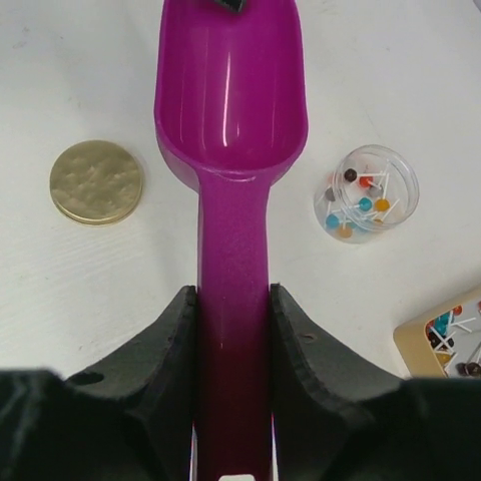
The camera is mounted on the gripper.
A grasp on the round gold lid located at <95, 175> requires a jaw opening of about 8.2 cm.
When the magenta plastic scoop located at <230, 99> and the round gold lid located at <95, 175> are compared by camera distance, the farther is the round gold lid.
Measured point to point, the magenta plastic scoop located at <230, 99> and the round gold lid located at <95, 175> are 28.1 cm apart.
